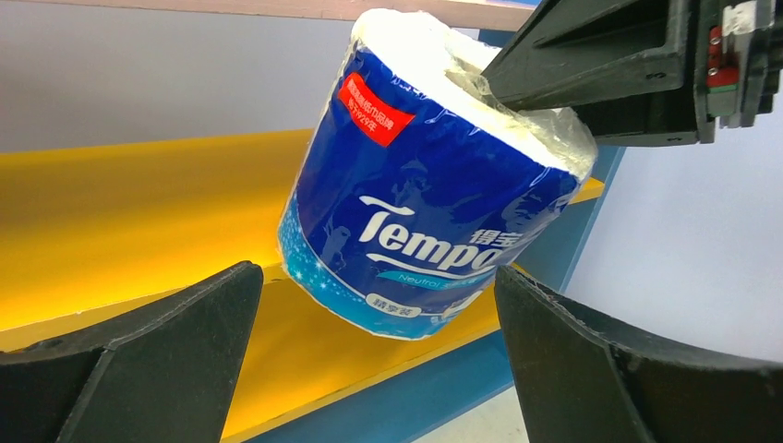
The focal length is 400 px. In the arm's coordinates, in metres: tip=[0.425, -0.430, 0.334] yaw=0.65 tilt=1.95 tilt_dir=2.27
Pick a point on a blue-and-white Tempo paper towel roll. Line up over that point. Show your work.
Blue-and-white Tempo paper towel roll: at (441, 175)
Where the gripper would land: (375, 272)
Offset right in the image ≈ 0.018 m
Offset up in the image ≈ -0.001 m
Image right, in the arm's axes = (cos(yaw), sin(yaw)) = (cos(0.65), sin(0.65)) = (0.796, 0.605)
Image up, in the arm's axes = (-sin(yaw), cos(yaw)) = (-0.605, 0.796)
Move = offset right * image right + offset up * image up = 0.018 * (0.796, 0.605) + (-0.001) * (-0.605, 0.796) = (0.015, 0.010) m
Target = tip + move = (0.425, -0.430) + (0.015, 0.010) = (0.440, -0.420) m
Distance to move = sqrt(0.015^2 + 0.010^2) = 0.018 m
Lined up before moving (within 0.02 m)? 0.018 < 0.02, so yes
